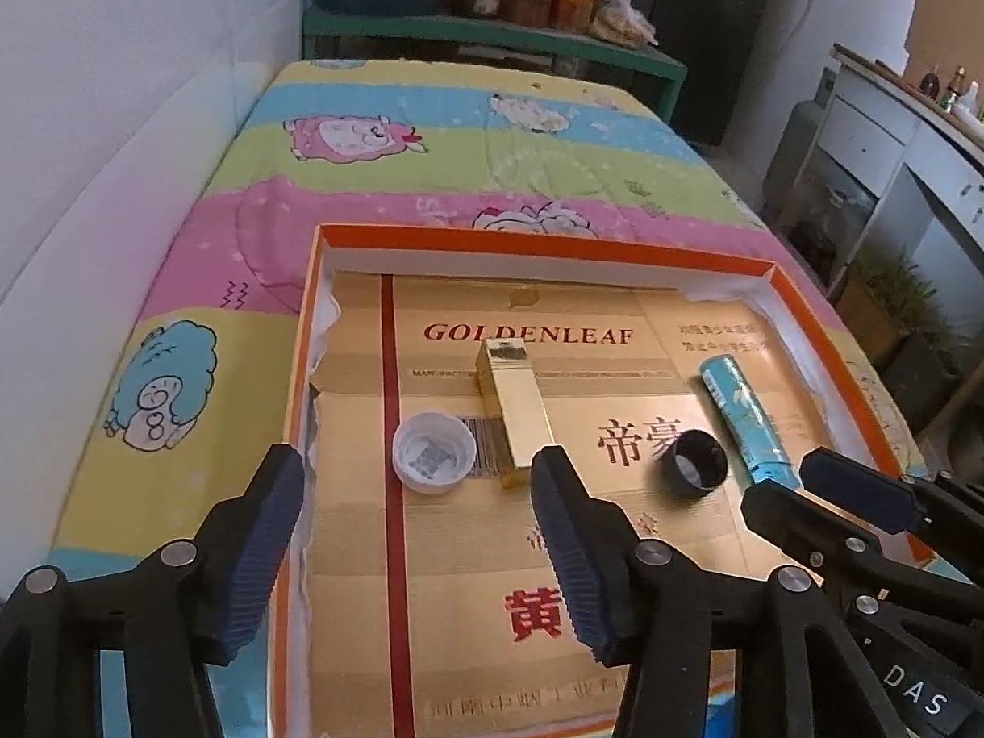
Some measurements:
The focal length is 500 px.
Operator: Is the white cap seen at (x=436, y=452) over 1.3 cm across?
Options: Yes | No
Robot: Yes
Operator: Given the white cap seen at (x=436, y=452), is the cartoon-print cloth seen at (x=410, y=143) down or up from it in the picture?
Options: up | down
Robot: up
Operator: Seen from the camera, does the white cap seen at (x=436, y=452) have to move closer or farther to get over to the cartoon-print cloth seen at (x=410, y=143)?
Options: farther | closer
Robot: farther
